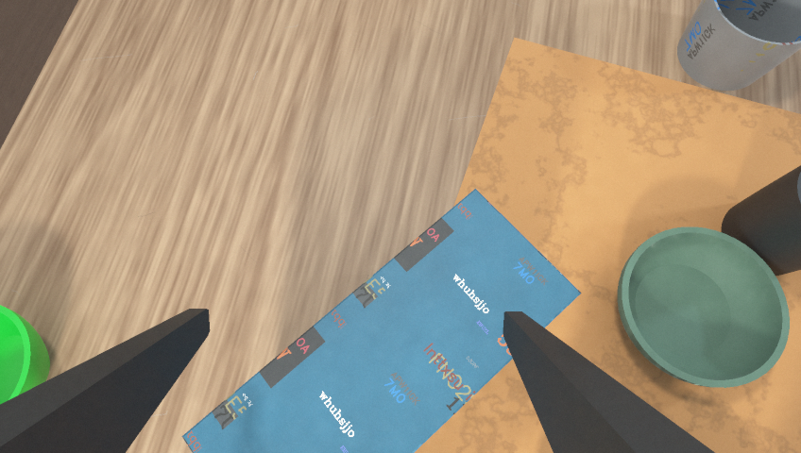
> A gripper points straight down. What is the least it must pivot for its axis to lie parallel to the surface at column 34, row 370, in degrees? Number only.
15
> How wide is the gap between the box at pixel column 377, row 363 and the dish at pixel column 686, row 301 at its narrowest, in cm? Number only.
6
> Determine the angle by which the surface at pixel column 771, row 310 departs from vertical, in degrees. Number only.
11
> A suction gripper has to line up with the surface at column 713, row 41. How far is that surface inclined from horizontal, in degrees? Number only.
85
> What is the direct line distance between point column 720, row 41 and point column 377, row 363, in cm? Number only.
33
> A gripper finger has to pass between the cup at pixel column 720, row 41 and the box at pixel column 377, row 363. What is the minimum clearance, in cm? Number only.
23
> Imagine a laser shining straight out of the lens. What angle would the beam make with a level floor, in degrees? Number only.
71
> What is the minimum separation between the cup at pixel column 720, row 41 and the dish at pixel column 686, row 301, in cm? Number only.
13
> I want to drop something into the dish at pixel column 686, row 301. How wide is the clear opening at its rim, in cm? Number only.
9
